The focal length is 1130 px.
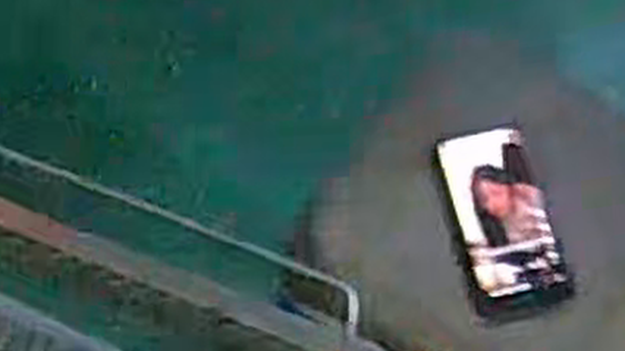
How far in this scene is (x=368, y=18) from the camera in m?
1.001

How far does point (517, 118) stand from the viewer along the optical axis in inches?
38.82

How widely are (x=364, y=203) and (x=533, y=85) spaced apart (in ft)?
0.589

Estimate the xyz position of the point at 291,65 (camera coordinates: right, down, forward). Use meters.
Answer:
(-0.019, -0.100, 1.036)

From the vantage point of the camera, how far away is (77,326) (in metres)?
0.874

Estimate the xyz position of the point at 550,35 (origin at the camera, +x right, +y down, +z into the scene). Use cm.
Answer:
(21.0, -12.3, 99.9)

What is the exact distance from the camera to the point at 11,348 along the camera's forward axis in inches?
34.30

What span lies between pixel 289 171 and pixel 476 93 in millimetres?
182

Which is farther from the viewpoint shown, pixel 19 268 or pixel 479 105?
pixel 479 105

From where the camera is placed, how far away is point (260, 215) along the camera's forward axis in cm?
104.1

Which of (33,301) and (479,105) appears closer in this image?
(33,301)

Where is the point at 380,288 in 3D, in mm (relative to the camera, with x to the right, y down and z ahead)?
(60, 99, 991)

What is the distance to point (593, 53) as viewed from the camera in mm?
1009

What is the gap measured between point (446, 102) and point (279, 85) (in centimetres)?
15.8

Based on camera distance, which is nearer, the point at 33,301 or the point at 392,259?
the point at 33,301

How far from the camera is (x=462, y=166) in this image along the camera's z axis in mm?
980

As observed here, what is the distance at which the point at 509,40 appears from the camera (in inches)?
39.21

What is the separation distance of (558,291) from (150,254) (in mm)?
341

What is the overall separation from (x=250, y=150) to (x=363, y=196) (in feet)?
0.391

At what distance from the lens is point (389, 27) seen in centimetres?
99.4

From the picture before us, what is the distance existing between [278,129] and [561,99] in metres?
0.255
